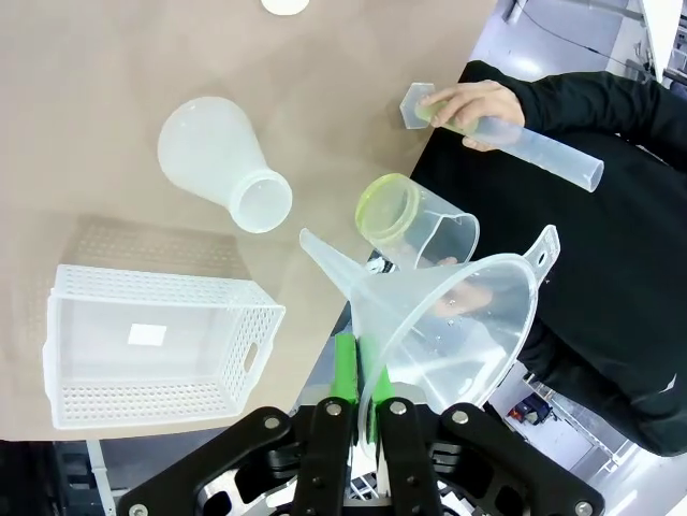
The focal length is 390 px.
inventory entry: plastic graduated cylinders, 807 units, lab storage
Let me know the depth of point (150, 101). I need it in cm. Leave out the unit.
32.3

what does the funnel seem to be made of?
translucent plastic

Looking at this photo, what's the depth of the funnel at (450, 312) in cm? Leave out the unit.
17.3

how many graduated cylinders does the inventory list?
the inventory lists 807 units of graduated cylinders.

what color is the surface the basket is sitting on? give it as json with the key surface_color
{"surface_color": "beige"}

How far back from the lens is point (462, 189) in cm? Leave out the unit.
56.3

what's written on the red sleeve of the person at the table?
the sleeve is black, not red, and no writing is visible on it

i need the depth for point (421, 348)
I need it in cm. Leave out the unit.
17.3

